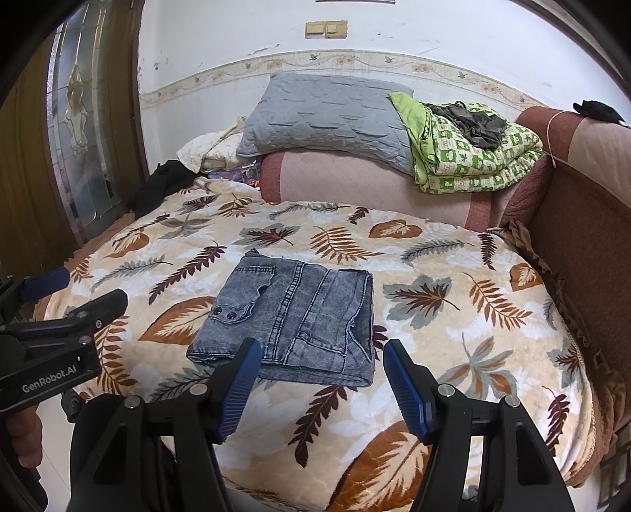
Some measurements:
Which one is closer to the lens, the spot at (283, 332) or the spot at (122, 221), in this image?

the spot at (283, 332)

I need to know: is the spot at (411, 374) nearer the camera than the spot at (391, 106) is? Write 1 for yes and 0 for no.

1

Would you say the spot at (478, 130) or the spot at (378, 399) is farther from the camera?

the spot at (478, 130)

